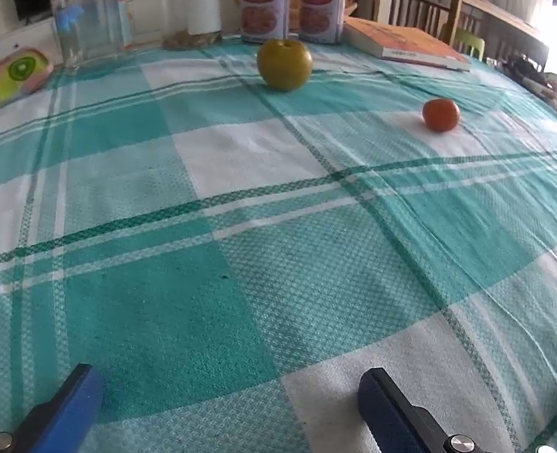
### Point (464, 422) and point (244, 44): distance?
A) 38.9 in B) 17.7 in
B

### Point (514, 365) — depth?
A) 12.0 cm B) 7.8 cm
A

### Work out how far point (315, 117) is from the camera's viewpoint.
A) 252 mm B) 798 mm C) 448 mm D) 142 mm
A

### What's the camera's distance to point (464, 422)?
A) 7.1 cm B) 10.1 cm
B

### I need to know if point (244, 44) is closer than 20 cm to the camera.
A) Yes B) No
B

